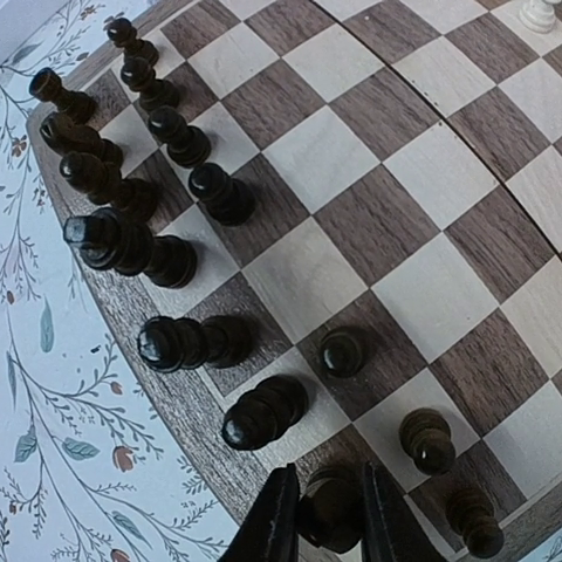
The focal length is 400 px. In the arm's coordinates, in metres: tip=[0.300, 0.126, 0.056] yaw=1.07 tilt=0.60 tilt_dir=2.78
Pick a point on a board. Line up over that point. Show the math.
Board: at (465, 207)
Where the gripper would land: (327, 482)
Offset right in the image ≈ 0.045 m
Offset up in the image ≈ 0.078 m
Image right, in the arm's axes = (cos(yaw), sin(yaw)) = (cos(1.07), sin(1.07)) = (0.480, 0.877)
Image up, in the arm's axes = (-sin(yaw), cos(yaw)) = (-0.877, 0.480)
Move = offset right × image right + offset up × image up = 0.045 × (0.480, 0.877) + 0.078 × (-0.877, 0.480) = (-0.047, 0.077) m
Target = tip + move = (0.300, 0.126) + (-0.047, 0.077) = (0.253, 0.203) m
Length of the move = √((-0.047)² + 0.077²) = 0.090 m
Lined up to begin with (within 0.02 m)? 0.090 ≥ 0.02, so no
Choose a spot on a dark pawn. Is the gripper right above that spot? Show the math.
Dark pawn: at (423, 432)
Where the gripper would land: (327, 482)
Offset right in the image ≈ 0.026 m
Offset up in the image ≈ 0.011 m
Image right, in the arm's axes = (cos(yaw), sin(yaw)) = (cos(1.07), sin(1.07)) = (0.480, 0.877)
Image up, in the arm's axes = (-sin(yaw), cos(yaw)) = (-0.877, 0.480)
Move = offset right × image right + offset up × image up = 0.026 × (0.480, 0.877) + 0.011 × (-0.877, 0.480) = (0.003, 0.028) m
Target = tip + move = (0.300, 0.126) + (0.003, 0.028) = (0.303, 0.154) m
Length of the move = √(0.003² + 0.028²) = 0.028 m
Lined up (within 0.02 m)? 0.028 ≥ 0.02, so no
